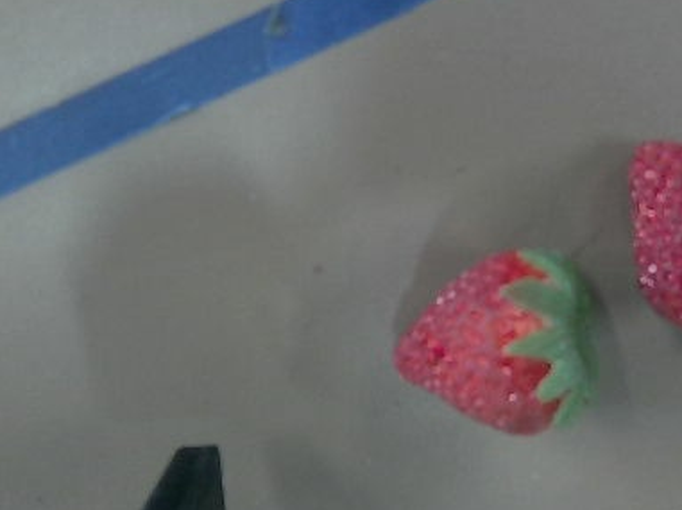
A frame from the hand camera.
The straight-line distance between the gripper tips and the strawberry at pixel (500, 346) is 3.4 cm.
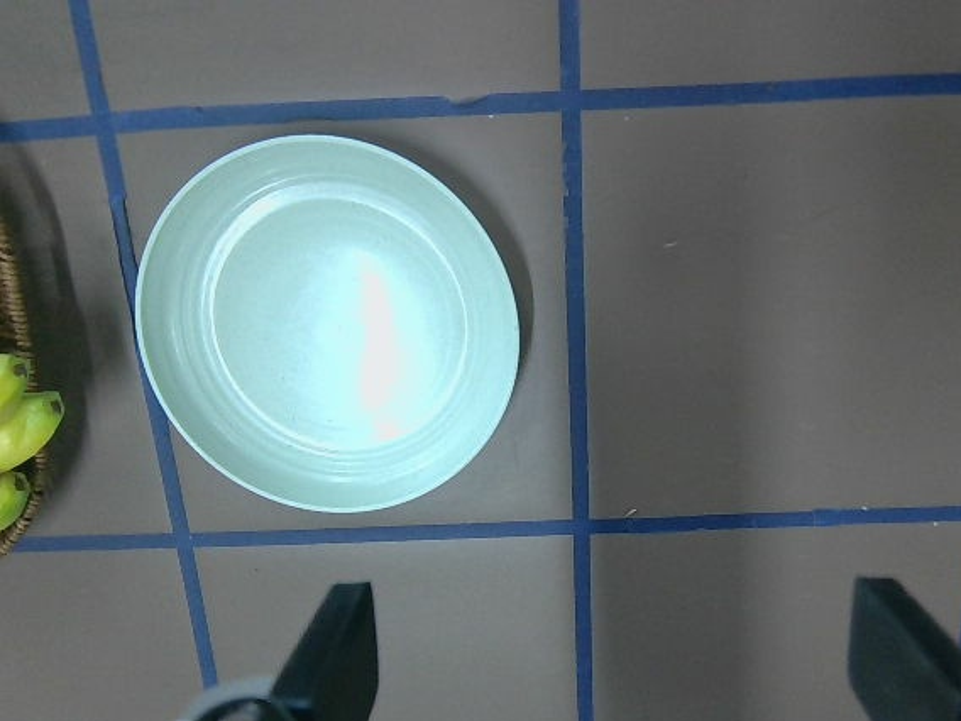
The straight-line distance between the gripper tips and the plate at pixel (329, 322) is 31.1 cm.
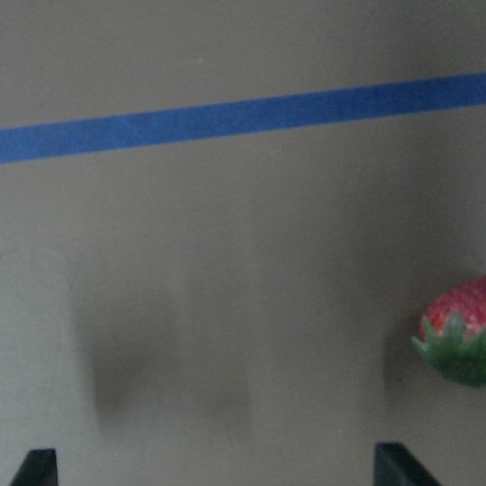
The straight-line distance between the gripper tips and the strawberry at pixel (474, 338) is 8.4 cm.
